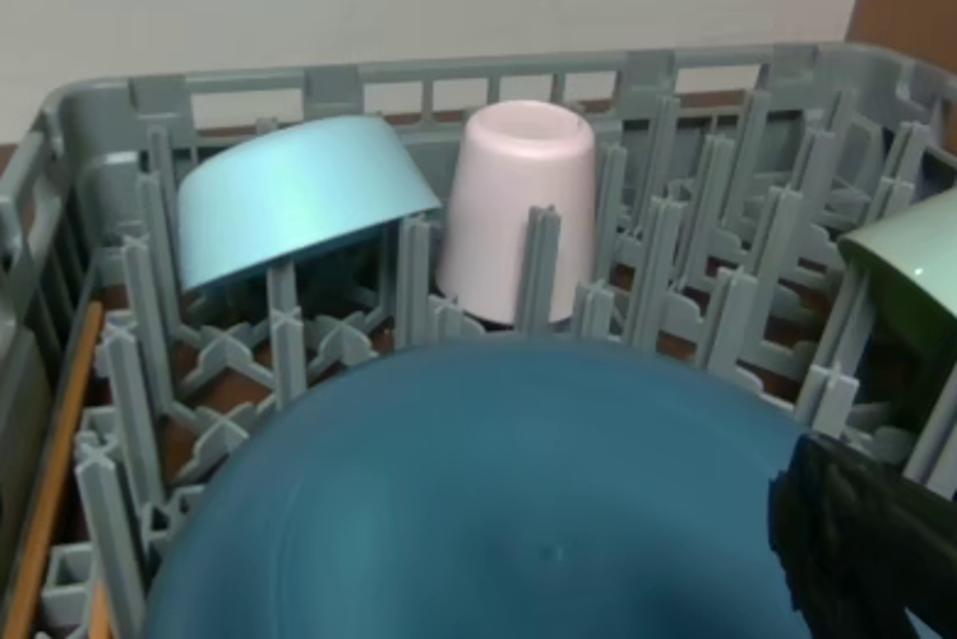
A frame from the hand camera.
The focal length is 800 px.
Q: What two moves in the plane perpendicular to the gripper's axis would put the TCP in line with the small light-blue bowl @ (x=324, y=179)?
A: 2.1 cm to the left; 4.3 cm down
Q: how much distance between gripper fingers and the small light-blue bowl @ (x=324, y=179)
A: 21.6 cm
